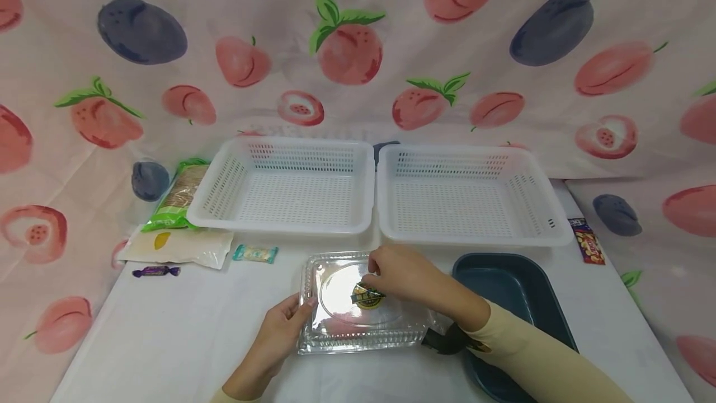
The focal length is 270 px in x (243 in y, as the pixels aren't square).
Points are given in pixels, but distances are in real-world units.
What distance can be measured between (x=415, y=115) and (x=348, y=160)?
0.205 m

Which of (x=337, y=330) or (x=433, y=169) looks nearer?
(x=337, y=330)

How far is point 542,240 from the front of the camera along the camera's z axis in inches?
20.72

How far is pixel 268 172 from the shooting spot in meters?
0.690

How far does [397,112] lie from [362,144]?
4.65 inches

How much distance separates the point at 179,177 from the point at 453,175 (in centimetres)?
66.3

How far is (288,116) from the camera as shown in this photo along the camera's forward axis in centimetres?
57.2

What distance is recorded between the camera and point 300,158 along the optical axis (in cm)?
67.5

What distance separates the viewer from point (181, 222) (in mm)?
585

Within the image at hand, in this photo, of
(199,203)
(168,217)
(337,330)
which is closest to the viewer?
(337,330)

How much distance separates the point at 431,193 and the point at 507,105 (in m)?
0.253

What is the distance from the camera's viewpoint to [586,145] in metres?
0.546

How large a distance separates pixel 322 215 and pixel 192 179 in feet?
1.091

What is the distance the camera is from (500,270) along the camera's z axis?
0.533 meters

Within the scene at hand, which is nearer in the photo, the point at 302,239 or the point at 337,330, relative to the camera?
the point at 337,330

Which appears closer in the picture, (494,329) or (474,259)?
(494,329)

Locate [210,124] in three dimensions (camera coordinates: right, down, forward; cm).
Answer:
(-32.2, -19.2, 59.4)

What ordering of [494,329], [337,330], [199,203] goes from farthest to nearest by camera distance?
[199,203], [337,330], [494,329]

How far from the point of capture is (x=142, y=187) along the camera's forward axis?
59.5 centimetres

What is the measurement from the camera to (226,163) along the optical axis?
0.605 metres

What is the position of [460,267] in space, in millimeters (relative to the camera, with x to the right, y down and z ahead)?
(224, 154, 581)

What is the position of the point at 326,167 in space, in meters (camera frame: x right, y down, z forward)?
(-0.076, -0.099, 0.686)

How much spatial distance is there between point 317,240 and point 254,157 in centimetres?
28.6
